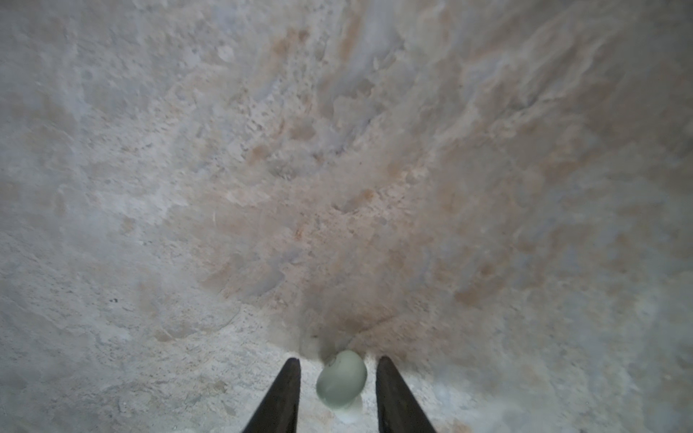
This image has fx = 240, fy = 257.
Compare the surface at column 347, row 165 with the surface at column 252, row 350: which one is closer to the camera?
The surface at column 347, row 165.
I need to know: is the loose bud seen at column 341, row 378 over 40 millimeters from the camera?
Yes.
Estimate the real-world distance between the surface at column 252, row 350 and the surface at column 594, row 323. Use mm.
About 128 millimeters.
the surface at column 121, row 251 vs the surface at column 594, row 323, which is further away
The surface at column 121, row 251.
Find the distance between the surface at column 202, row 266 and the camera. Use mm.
About 101 millimeters.
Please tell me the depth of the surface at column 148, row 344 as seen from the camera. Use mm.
About 116 millimeters.
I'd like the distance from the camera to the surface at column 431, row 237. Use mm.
About 84 millimeters.
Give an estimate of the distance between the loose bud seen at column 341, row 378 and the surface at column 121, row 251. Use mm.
About 106 millimeters.
